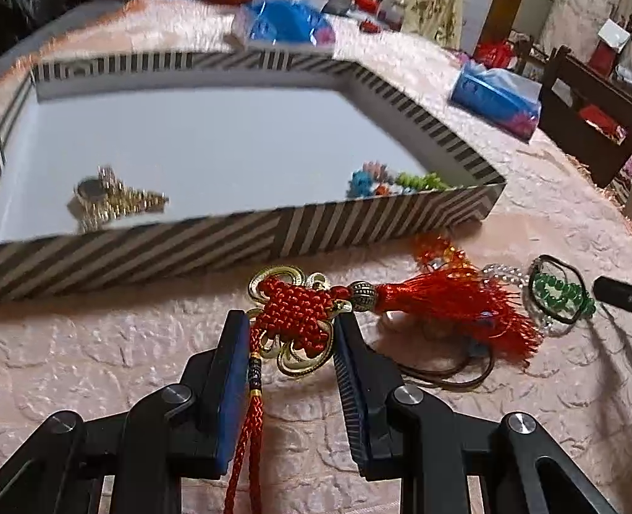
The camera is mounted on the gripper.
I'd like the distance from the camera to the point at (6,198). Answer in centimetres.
16.5 centimetres
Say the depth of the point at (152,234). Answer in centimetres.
14.4 centimetres
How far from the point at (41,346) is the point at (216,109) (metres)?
0.233 metres
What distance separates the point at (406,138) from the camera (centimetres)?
32.8 centimetres
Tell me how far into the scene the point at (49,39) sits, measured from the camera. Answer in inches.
14.8 inches
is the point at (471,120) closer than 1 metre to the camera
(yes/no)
yes
